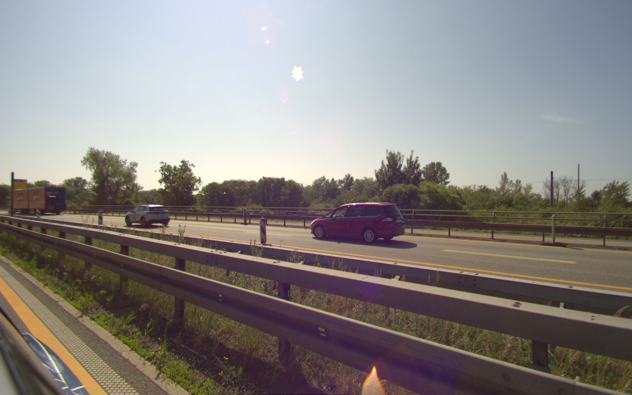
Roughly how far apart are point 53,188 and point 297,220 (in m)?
44.7

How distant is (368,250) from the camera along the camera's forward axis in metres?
12.4

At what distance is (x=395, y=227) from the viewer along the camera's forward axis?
531 inches

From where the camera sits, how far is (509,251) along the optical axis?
11.9 metres

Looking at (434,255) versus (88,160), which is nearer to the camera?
(434,255)

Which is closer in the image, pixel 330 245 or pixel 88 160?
pixel 330 245

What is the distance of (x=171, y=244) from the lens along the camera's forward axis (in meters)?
8.83

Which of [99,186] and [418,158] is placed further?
[99,186]

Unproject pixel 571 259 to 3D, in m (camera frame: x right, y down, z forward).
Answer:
(8.21, 1.93, 10.36)

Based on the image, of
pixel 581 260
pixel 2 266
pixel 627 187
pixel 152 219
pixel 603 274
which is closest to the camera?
pixel 2 266

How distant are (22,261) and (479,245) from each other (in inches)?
587

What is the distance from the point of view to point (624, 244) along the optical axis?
43.5ft

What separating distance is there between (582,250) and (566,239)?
329 centimetres

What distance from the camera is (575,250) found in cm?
1200

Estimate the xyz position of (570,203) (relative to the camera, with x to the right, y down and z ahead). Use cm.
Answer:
(4139, 108, 5234)

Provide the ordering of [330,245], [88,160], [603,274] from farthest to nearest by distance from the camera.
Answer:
[88,160]
[330,245]
[603,274]

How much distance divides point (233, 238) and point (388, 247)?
26.9 feet

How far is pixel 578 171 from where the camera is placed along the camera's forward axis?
2851 inches

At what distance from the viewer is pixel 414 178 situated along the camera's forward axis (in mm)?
28235

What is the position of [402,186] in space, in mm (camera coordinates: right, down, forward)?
(6916, -735, 24886)

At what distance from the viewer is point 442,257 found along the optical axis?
1100cm

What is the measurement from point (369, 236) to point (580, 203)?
53824 millimetres

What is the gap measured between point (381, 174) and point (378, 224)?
46.9 feet
